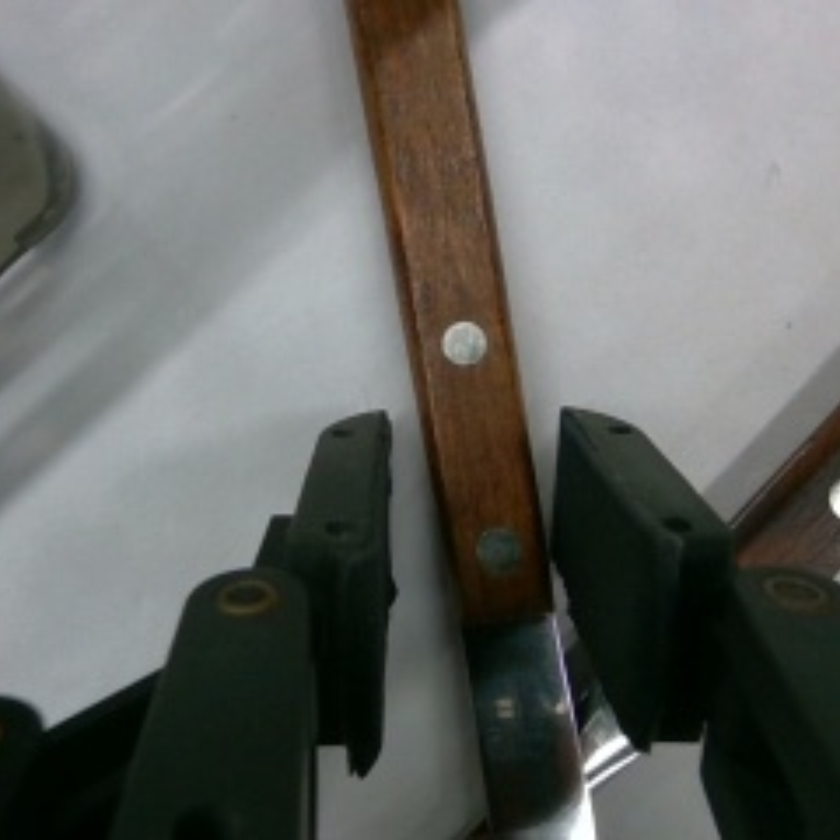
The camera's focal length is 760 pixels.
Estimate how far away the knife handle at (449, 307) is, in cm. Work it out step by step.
Actual size: about 1.4 cm
Edge pixels: (404, 315), (504, 298)
Apparent size = sqrt((504 - 404)^2 + (315 - 298)^2) = 101 px
Depth = focal length * actual size / apparent size = 760 * 1.4 / 101 = 10.5 cm
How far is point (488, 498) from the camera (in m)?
0.100
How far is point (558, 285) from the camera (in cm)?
11.2
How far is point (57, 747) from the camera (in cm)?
5.7
